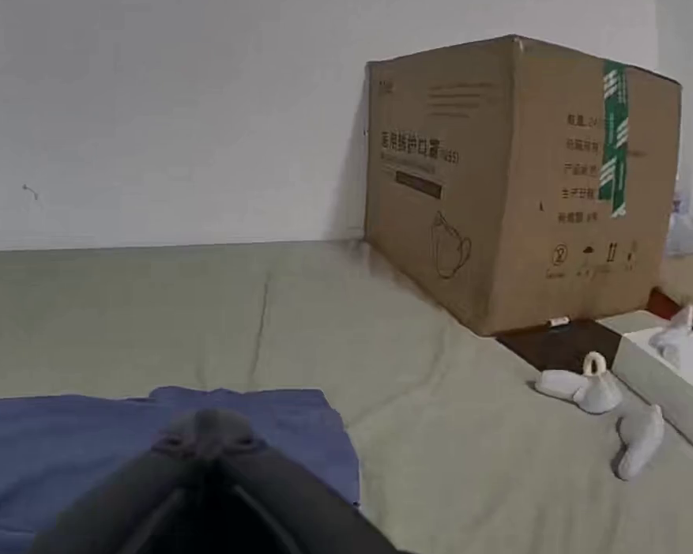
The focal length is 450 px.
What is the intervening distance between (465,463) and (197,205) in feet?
3.043

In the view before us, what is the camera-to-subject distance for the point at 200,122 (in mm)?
1058

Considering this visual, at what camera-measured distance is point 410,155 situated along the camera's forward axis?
3.327ft

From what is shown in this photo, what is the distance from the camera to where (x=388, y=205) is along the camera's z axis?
1150 millimetres

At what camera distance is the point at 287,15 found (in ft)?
3.406

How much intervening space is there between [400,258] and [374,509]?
29.24 inches

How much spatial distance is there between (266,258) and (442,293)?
429 millimetres

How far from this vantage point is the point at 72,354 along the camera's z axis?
0.576 metres

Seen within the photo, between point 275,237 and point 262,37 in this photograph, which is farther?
point 275,237

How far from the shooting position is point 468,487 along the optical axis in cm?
45.0

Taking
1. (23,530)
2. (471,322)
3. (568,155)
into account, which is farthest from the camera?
(471,322)

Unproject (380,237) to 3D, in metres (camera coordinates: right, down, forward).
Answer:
(0.093, -0.103, 1.215)

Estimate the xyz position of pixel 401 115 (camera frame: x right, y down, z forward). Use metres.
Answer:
(0.143, -0.372, 1.030)

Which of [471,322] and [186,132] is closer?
[471,322]

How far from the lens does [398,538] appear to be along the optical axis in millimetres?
379

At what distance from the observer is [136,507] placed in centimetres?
6.8

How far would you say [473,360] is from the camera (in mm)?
703

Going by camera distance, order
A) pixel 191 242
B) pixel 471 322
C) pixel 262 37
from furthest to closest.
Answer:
pixel 191 242 → pixel 262 37 → pixel 471 322

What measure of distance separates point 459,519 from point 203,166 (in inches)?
39.30

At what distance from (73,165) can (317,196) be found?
67.2 cm

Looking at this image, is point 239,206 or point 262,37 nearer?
point 262,37

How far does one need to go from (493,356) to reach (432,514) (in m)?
0.355

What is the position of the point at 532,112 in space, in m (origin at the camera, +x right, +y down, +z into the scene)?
(0.317, -0.249, 0.676)
